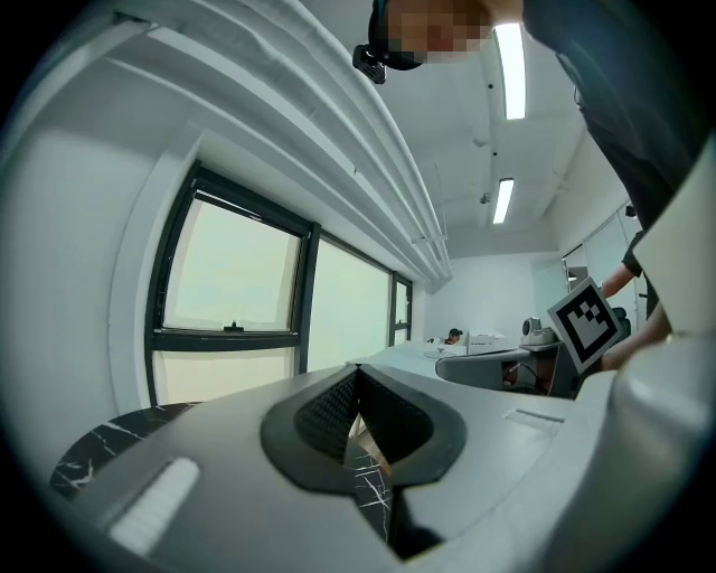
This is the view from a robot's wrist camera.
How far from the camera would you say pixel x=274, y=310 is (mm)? Somewhere near 1096 millimeters.
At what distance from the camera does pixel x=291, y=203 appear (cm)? I'd estimate 104.7 centimeters.
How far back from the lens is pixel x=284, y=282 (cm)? Estimated at 116.9 centimeters.
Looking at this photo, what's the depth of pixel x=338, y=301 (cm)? It's roughly 163.9 centimeters from the lens.
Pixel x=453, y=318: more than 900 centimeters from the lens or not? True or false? False
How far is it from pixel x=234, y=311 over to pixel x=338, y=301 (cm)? 94.3 centimeters or so.
